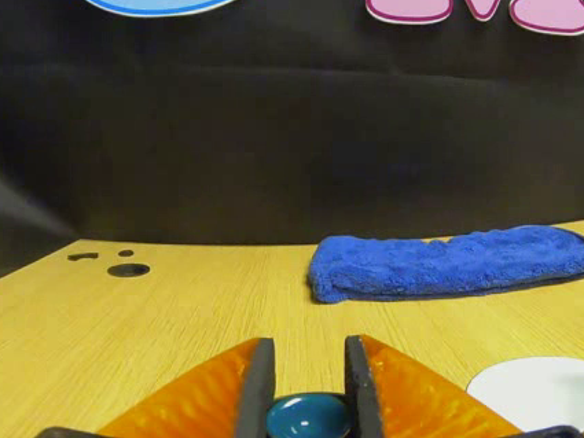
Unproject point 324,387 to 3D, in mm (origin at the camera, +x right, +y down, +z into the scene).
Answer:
(21, 133, 283)

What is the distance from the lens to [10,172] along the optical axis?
0.566 m

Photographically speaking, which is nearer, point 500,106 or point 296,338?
point 296,338

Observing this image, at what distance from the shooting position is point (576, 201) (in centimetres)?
64.1

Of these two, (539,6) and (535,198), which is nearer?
(539,6)

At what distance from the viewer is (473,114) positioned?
56.4 cm

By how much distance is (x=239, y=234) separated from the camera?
641 mm

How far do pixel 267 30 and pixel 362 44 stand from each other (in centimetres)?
12.4

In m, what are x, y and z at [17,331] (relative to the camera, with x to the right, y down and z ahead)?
(-0.236, 0.123, 0.320)

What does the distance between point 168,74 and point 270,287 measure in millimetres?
326

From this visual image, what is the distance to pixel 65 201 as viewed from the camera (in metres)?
0.602

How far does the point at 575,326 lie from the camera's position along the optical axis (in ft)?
1.045

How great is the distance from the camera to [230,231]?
0.639 meters

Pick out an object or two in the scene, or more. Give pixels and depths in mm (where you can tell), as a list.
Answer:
- folded blue towel (458, 260): 480 mm
- open white teacup (544, 390)
- wooden table (48, 350): 300 mm
- dark blue teacup lid (308, 426): 113 mm

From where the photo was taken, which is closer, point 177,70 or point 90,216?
point 177,70

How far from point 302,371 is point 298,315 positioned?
113mm

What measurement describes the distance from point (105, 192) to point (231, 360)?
0.533 m

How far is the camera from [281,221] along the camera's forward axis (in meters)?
0.632
